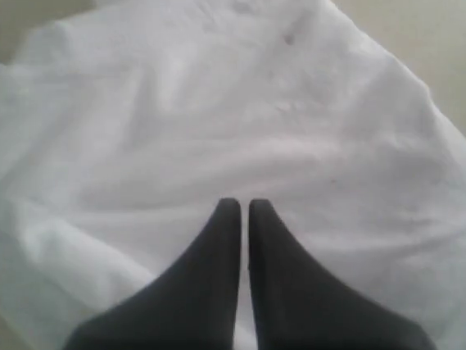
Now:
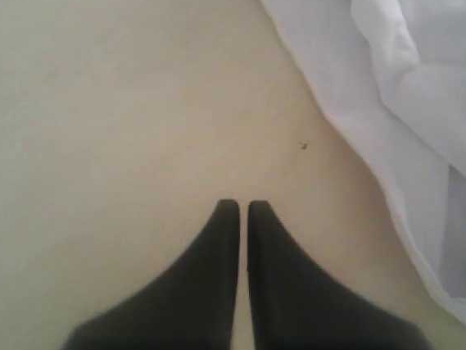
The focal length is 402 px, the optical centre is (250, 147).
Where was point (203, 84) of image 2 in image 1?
[192, 39]
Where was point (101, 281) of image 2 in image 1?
[85, 213]
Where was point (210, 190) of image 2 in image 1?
[194, 137]
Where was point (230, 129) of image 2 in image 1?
[215, 83]
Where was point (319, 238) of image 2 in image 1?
[291, 189]
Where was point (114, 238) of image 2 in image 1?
[99, 173]
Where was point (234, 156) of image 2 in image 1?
[218, 108]
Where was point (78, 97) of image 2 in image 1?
[71, 37]
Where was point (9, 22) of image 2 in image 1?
out of view
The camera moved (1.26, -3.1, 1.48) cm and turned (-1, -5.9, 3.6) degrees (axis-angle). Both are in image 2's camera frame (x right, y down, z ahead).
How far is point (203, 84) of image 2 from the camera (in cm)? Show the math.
Same point in image 1: (192, 39)
Lens distortion: small
With the camera's turn undone = (192, 39) rotated by (1, 5.9, -3.6) degrees = (227, 35)
Parallax in y = 35 - 84 = -49 px
Pixels from centre = 35 - 147 = -112 px
Depth = (focal length × move down - pixels from centre × move ahead) / parallax = (402 × (-3.1) - (-112) × 1.48) / (-49) = (-1246.2 - (-165.76)) / (-49) = -1080.44 / (-49) = 22.0 cm
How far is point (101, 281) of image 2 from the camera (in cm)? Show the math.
Same point in image 1: (85, 213)
Lens distortion: small
With the camera's turn undone = (85, 213) rotated by (1, 5.9, -3.6) degrees = (136, 212)
Parallax in y = 212 - 281 = -69 px
Pixels from centre = 212 - 147 = 65 px
Depth = (focal length × move down - pixels from centre × move ahead) / parallax = (402 × (-3.1) - 65 × 1.48) / (-69) = (-1246.2 - 96.2) / (-69) = -1342.4 / (-69) = 19.5 cm
